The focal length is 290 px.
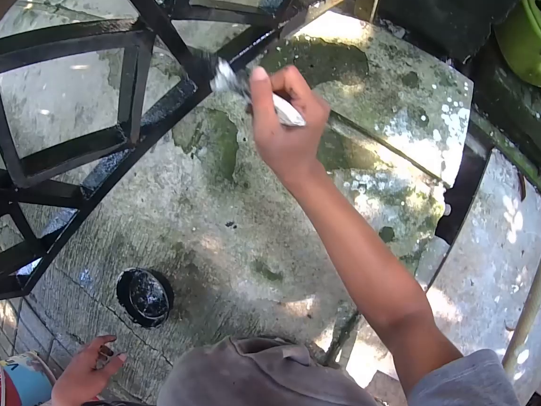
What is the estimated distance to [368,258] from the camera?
0.291 meters

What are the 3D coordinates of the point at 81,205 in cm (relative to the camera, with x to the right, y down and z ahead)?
(-31.1, 0.2, 40.5)

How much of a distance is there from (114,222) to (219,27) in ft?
1.690

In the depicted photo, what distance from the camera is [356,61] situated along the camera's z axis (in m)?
0.468

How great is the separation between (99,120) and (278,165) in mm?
593

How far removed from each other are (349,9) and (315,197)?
0.419 meters

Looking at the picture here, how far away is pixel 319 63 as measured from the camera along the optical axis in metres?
0.483

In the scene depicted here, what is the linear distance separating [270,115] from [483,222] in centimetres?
59.6

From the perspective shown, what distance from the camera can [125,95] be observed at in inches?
12.50

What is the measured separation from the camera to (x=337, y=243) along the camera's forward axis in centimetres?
30.4

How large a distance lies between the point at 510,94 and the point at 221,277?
768 millimetres

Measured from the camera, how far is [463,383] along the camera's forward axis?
0.158m

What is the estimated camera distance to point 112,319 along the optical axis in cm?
66.8

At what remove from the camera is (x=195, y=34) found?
0.525 meters

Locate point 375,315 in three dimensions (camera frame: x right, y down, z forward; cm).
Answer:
(12.2, 13.0, 30.4)

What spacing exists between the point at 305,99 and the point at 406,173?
1.012ft

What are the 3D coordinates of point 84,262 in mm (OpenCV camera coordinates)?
(-521, 166, 678)

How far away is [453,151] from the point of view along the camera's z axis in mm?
444
